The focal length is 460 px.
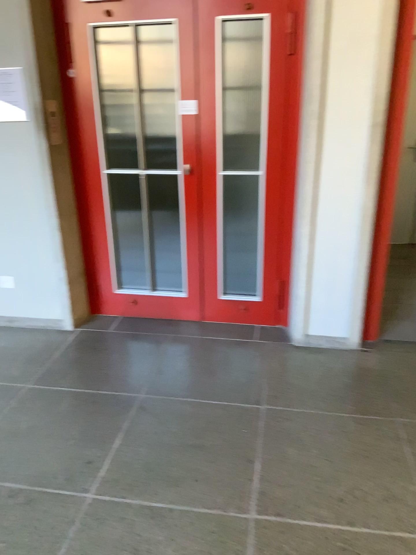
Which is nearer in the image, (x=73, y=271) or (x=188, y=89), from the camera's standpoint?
(x=188, y=89)

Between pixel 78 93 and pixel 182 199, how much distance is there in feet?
3.08

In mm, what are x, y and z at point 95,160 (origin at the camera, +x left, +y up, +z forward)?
(744, 738, 3074)

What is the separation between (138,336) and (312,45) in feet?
6.74

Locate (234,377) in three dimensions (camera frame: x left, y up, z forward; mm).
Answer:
(-156, -614, 2682)

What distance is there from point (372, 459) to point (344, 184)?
147cm

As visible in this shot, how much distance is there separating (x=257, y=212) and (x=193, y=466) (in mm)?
1627

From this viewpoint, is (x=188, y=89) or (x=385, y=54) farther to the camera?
(x=188, y=89)

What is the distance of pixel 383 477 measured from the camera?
1972 mm

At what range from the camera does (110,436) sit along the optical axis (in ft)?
7.31

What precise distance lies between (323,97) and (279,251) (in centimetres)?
99

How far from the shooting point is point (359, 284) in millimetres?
2881

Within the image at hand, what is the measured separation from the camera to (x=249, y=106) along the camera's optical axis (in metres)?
2.84

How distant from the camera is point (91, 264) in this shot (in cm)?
335

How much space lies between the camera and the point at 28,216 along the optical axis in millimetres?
3047

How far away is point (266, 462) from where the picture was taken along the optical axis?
206 cm

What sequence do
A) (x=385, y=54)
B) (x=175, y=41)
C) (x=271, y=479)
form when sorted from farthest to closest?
1. (x=175, y=41)
2. (x=385, y=54)
3. (x=271, y=479)

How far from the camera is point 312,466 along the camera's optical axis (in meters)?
2.03

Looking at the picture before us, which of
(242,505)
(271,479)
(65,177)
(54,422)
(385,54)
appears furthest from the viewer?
(65,177)

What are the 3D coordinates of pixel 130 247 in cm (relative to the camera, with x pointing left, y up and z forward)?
(54, 17, 326)

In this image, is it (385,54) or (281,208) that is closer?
(385,54)

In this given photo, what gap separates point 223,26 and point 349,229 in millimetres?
1398

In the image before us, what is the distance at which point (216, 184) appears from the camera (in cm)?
300
